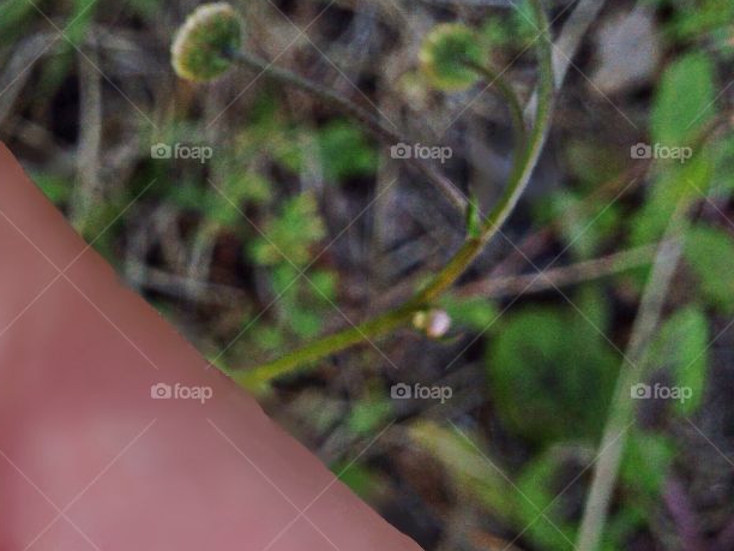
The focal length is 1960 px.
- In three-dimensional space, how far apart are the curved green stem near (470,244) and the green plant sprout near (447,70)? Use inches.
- 0.5 inches
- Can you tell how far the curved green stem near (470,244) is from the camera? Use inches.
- 5.4 inches
